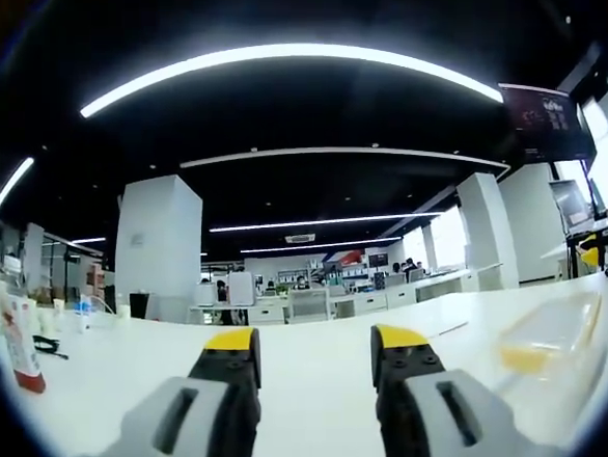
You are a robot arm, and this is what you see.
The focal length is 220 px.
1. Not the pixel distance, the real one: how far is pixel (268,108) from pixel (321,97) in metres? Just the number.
0.60
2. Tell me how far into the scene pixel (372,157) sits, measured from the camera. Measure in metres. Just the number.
3.19
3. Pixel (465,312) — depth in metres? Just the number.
0.58
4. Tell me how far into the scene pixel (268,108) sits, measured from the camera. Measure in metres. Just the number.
2.15
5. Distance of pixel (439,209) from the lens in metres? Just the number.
5.11
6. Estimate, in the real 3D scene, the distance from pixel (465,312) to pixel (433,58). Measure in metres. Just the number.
2.12
